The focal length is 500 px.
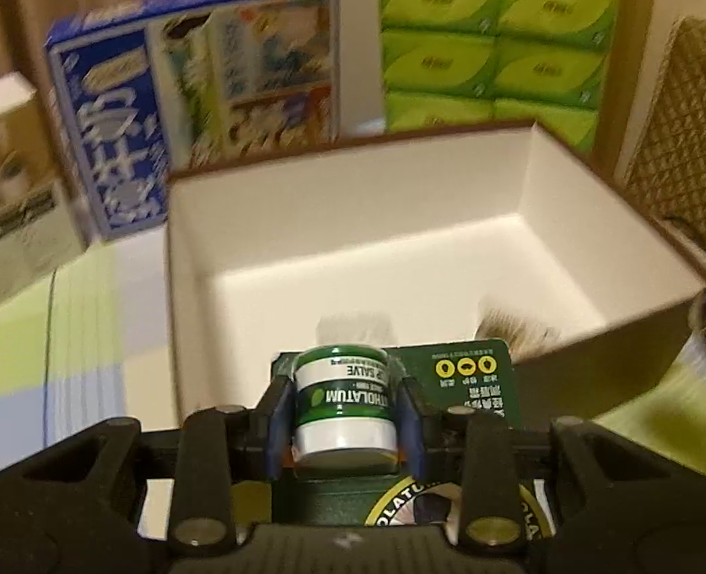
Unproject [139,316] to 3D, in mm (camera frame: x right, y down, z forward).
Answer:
(-187, 27, 412)

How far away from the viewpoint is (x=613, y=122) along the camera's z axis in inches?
37.06

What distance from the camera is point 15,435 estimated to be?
314 millimetres

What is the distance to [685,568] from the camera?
0.05 meters

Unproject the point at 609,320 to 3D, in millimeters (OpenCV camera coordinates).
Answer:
(223, 31, 395)

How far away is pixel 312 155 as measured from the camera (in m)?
0.40

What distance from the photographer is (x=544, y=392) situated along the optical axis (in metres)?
0.26

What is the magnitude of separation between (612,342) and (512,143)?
0.25 meters

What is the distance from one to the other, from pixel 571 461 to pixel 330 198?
1.213 ft

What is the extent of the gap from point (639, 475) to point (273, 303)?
0.37 metres

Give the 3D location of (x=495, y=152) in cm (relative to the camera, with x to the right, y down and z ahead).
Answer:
(13.4, -12.6, 44.6)

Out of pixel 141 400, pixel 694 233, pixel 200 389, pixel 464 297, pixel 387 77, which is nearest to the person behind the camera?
pixel 200 389

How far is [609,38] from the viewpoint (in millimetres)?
451

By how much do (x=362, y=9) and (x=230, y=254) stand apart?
27.54 inches

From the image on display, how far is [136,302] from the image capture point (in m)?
0.43

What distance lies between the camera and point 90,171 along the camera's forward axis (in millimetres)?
427

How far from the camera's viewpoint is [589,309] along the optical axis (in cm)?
41.4

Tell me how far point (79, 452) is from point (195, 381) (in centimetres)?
20.4

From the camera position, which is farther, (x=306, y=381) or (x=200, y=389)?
(x=200, y=389)

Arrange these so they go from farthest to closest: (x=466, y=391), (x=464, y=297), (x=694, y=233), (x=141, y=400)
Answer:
(x=694, y=233) > (x=464, y=297) > (x=141, y=400) > (x=466, y=391)

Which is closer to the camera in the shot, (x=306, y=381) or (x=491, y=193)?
(x=306, y=381)

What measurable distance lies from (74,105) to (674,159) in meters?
0.99
